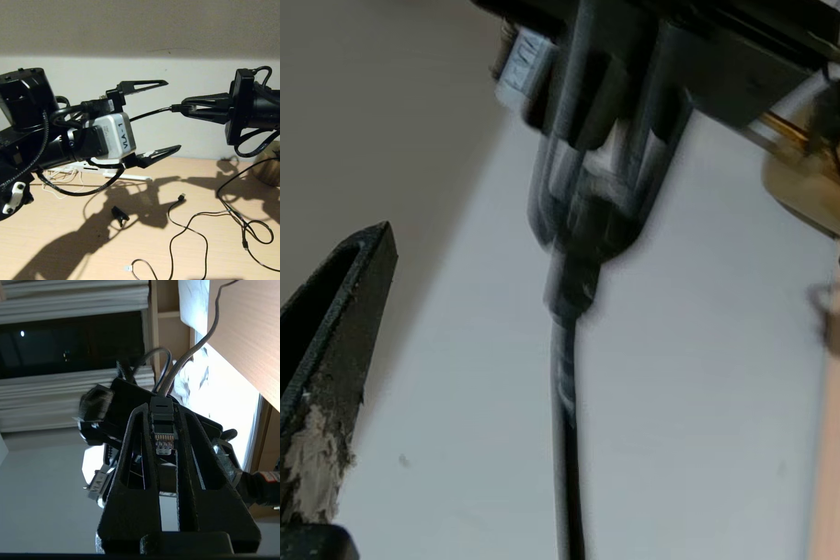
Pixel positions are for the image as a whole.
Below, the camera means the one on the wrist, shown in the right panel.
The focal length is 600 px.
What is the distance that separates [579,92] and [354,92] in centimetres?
33.6

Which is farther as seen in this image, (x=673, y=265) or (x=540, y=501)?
(x=673, y=265)

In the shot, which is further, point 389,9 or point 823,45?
point 389,9

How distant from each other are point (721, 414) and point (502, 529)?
0.667 ft

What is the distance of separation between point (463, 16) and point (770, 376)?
1.361 feet

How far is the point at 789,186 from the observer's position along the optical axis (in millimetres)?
564

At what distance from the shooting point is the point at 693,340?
1.667 feet

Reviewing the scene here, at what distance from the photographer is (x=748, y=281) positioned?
21.77 inches

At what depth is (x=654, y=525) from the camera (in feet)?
1.443

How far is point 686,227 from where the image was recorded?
546mm

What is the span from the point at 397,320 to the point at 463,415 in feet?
0.260

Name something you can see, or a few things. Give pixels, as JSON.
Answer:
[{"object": "cable", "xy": [567, 428]}]

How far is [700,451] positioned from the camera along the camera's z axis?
47.6 centimetres

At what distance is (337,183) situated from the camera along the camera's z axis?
1.405 feet

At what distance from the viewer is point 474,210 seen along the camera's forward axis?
1.524 feet

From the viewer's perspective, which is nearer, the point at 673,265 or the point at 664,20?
the point at 664,20

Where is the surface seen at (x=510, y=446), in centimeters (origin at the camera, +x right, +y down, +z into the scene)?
(-3.5, 11.6, 41.8)

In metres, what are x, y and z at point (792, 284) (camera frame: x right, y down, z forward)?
(0.222, 0.004, 0.575)
